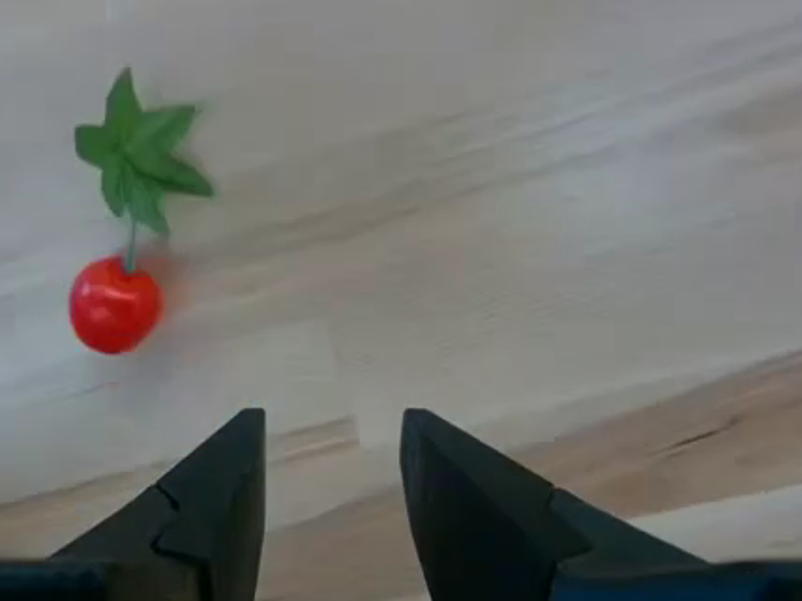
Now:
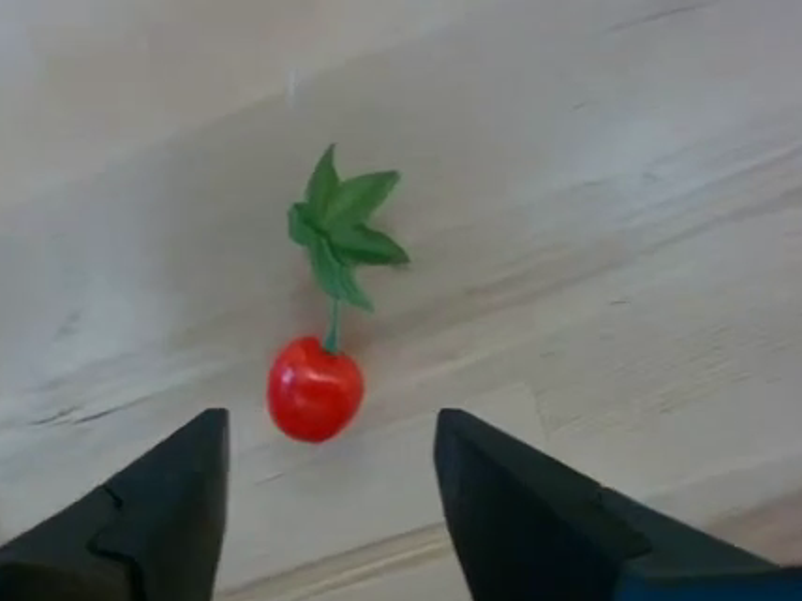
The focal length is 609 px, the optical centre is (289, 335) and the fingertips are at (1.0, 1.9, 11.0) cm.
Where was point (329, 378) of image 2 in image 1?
[125, 296]
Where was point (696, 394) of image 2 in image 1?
[479, 339]
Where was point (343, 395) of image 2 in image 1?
[139, 312]
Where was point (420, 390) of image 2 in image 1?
[222, 315]
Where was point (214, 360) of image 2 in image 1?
[34, 273]
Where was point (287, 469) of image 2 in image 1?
[100, 381]
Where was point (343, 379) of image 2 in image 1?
[139, 297]
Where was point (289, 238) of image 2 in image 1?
[81, 159]
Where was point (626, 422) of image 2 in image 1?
[415, 361]
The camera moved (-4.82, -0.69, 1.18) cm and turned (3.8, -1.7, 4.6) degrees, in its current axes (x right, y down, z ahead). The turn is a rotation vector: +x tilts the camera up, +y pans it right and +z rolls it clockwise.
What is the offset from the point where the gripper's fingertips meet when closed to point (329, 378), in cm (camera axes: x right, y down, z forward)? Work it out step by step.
In image 1: (125, 296)
Lens distortion: small
With the camera's turn undone = (125, 296) rotated by (-3.8, 1.7, -4.6) degrees = (143, 349)
Shift in x = 143 - 329 = -186 px
Pixels from centre = 143 - 289 = -146 px
Depth = (focal length * move right - pixels from centre * move ahead) / shift = (609 * (-4.82) - (-146) * 1.18) / (-186) = (-2935.38 - (-172.28)) / (-186) = -2763.1 / (-186) = 14.9 cm
Right of the camera = (x - centre x) * depth / focal length = (329 - 289) * 14.9 / 609 = 1.0 cm
Down from the camera = (y - centre y) * depth / focal length = (378 - 335) * 14.9 / 609 = 1.1 cm
Offset = (right, down, depth) - fingertips = (1.0, 1.1, 14.9) - (1.0, 1.9, 11.0) = (0.0, -0.8, 3.9) cm
Between the fingers? no
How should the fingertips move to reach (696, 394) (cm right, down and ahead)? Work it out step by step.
In image 1: (479, 339)
Lens distortion: small
With the camera's turn undone = (479, 339) rotated by (-3.8, 1.7, -4.6) degrees = (501, 363)
Shift in x = 501 - 696 = -195 px
Pixels from centre = 501 - 289 = 212 px
Depth = (focal length * move right - pixels from centre * move ahead) / shift = (609 * (-4.82) - 212 * 1.18) / (-195) = (-2935.38 - 250.16) / (-195) = -3185.54 / (-195) = 16.3 cm
Right of the camera = (x - centre x) * depth / focal length = (696 - 289) * 16.3 / 609 = 10.9 cm
Down from the camera = (y - centre y) * depth / focal length = (394 - 335) * 16.3 / 609 = 1.6 cm
Offset = (right, down, depth) - fingertips = (10.9, 1.6, 16.3) - (1.0, 1.9, 11.0) = (9.9, -0.3, 5.3) cm
Between the fingers? no
